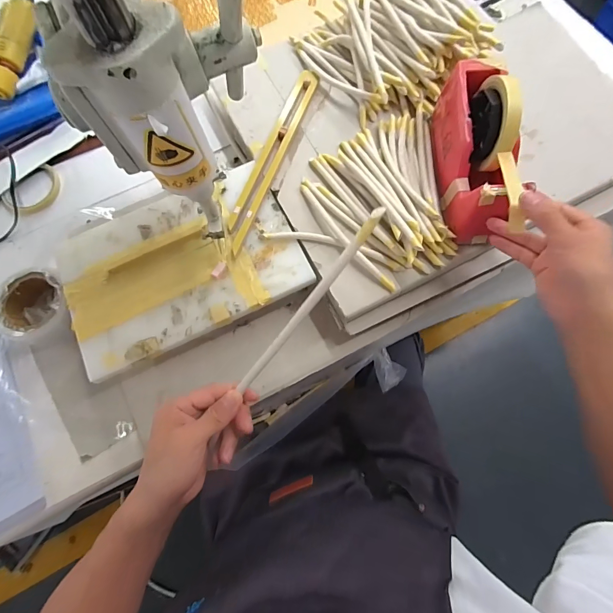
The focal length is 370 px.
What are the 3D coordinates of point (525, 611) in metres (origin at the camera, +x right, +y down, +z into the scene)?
(0.139, 0.193, 0.233)

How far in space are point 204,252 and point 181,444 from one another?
24.3cm

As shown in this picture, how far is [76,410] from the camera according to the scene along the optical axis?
19.03 inches

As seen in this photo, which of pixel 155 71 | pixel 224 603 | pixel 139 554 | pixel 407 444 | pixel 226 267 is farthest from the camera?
pixel 407 444

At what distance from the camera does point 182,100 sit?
0.270 meters

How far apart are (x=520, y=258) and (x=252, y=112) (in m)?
0.418

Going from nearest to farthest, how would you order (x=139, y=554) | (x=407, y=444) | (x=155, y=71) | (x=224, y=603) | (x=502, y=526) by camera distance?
(x=155, y=71)
(x=224, y=603)
(x=139, y=554)
(x=407, y=444)
(x=502, y=526)

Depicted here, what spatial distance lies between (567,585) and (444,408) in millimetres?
1084

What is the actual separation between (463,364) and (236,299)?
3.300ft

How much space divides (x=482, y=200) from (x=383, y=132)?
191 millimetres

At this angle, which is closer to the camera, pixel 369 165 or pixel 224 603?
pixel 224 603

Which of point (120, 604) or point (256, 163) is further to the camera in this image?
point (256, 163)

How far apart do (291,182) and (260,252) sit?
0.362 feet

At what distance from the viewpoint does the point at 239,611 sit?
28.5 centimetres

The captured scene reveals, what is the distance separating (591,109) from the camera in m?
0.516

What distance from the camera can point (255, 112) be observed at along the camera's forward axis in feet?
1.758

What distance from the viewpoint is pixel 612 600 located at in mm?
238

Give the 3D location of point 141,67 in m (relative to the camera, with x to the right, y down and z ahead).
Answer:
(-0.101, -0.147, 0.224)

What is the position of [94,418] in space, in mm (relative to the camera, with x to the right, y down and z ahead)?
(-274, 144, 480)

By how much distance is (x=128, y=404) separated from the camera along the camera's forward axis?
0.483m

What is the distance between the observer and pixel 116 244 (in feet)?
1.577

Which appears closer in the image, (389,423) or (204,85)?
(204,85)

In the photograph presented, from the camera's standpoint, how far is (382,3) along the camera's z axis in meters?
0.508
